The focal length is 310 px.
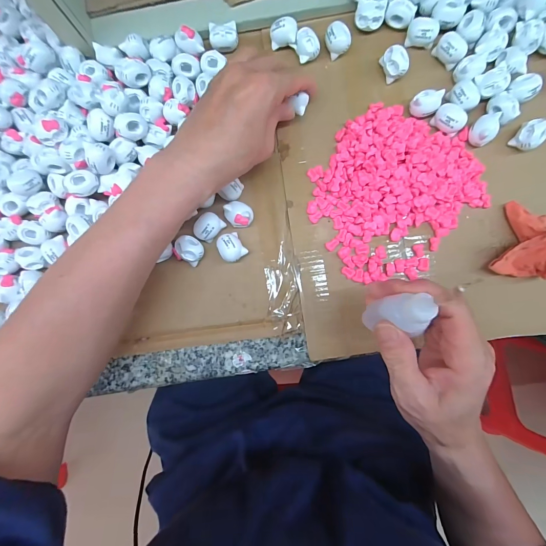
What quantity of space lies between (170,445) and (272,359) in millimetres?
220

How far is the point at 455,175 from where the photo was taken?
0.264 metres

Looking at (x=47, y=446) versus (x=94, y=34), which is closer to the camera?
(x=47, y=446)

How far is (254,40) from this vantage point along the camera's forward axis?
295 millimetres

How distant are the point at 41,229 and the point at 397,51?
0.349m

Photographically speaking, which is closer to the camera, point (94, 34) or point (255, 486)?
point (255, 486)

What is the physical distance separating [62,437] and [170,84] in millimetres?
298

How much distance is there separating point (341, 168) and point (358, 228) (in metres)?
0.056

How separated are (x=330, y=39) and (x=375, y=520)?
0.390 metres

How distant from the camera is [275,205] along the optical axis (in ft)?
0.929

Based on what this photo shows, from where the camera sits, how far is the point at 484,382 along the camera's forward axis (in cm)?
18.5

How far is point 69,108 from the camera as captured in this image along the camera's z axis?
0.275 metres

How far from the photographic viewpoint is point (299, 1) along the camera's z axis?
0.284 m

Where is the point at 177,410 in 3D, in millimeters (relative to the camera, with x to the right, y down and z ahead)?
(-127, 183, 409)

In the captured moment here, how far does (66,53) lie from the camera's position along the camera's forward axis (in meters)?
0.278

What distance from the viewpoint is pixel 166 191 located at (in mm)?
206

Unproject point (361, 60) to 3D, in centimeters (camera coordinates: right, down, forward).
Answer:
(8.3, -19.9, 28.7)

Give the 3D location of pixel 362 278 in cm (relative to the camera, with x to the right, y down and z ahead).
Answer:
(7.9, 0.5, 27.1)

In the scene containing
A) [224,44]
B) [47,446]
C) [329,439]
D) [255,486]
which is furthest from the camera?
[329,439]

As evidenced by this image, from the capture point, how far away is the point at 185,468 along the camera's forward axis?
1.202 feet

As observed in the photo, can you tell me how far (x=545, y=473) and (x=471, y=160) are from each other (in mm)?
1208

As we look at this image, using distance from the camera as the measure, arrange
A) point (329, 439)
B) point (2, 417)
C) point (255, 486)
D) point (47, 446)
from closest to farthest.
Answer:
point (2, 417) < point (47, 446) < point (255, 486) < point (329, 439)

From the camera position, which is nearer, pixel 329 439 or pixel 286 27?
pixel 286 27
